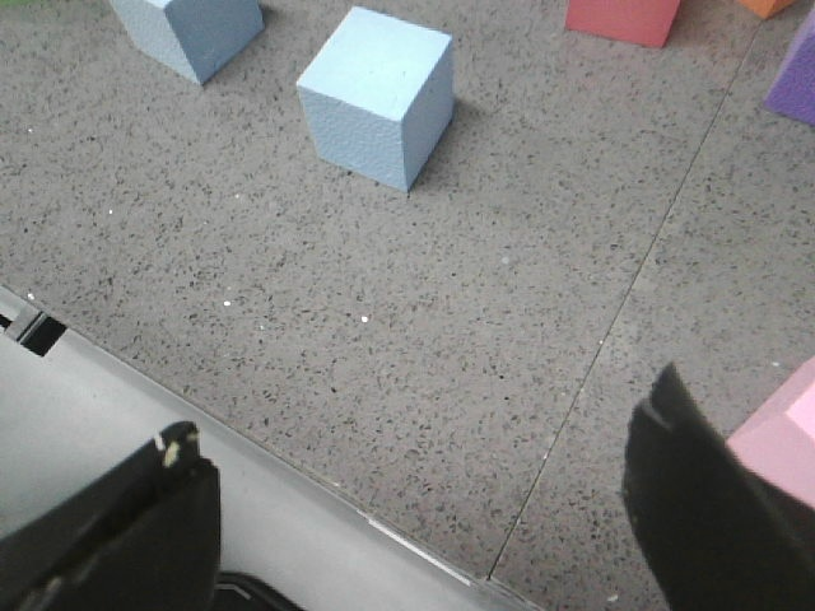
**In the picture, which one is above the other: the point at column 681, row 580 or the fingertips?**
The fingertips appear above the point at column 681, row 580 in the picture.

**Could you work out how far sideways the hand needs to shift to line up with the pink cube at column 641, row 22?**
The side-to-side move that centers the gripper on the pink cube at column 641, row 22 is 134 millimeters right.

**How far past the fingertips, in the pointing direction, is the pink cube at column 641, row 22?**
The approach-axis offset between the TCP and the pink cube at column 641, row 22 is 304 millimeters.

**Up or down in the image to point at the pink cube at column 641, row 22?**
As shown by the wrist cam, the gripper reaches the pink cube at column 641, row 22 in aim by moving up.

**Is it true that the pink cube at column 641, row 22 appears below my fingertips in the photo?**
No.

